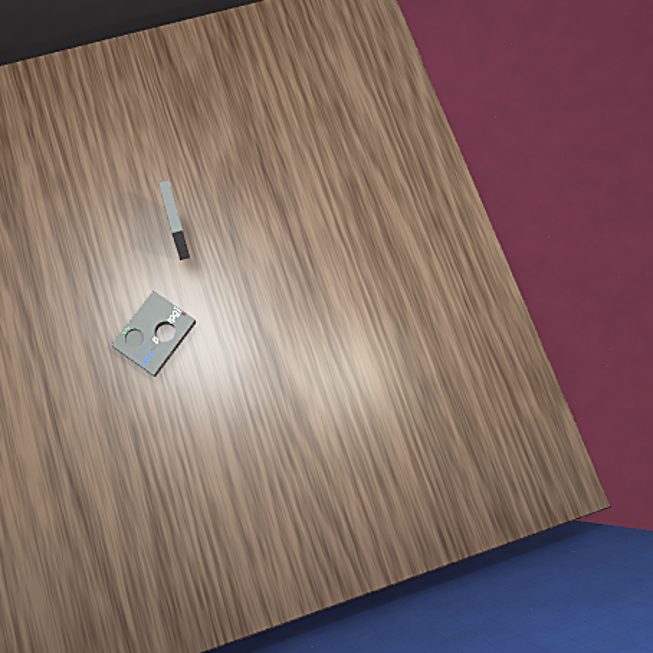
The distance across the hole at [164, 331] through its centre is 25 mm.
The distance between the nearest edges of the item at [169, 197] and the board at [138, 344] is 54 mm.
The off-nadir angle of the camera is 14°.
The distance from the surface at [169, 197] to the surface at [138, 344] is 184 mm.
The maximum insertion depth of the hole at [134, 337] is 6 mm.
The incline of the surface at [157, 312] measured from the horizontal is 0°.
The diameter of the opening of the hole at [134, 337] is 23 mm.
